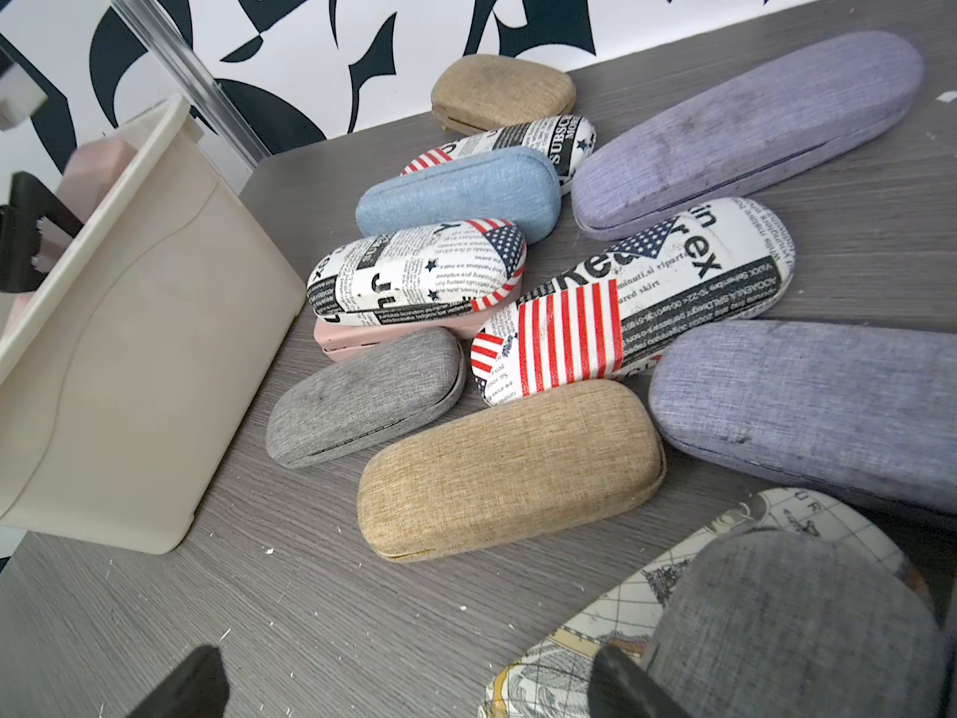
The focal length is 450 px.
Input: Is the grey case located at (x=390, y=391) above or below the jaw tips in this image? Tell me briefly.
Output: The grey case located at (x=390, y=391) appears above the jaw tips in the image.
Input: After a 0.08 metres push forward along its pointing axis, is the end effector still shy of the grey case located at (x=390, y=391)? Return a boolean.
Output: true
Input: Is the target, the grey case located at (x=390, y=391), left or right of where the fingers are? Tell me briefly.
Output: Left.
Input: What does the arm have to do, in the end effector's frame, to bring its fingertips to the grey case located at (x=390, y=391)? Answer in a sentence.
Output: The gripper should go 0.016 metres left, 0.025 metres down and 0.184 metres forward.
